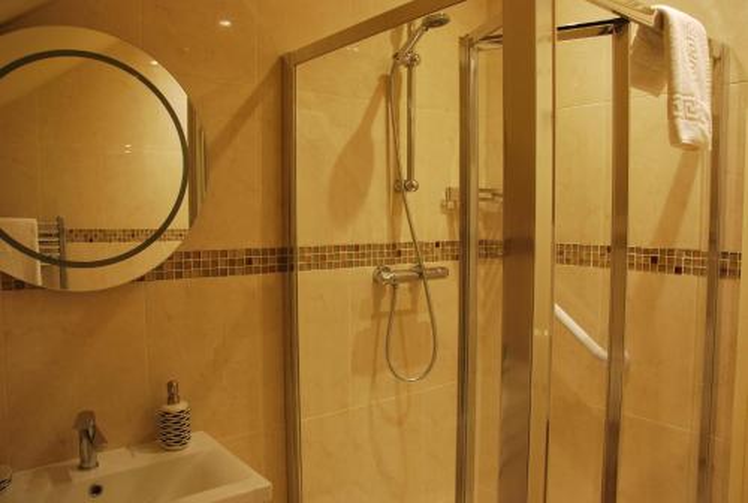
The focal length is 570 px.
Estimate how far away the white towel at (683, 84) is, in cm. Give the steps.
Edges: (678, 9), (696, 148)
Actual span ≈ 30.2 cm
Apparent span = √((696 - 678)² + (148 - 9)²) = 140 px
Distance = focal length · actual span / apparent span = 570 · 30.2 / 140 = 123.0 cm
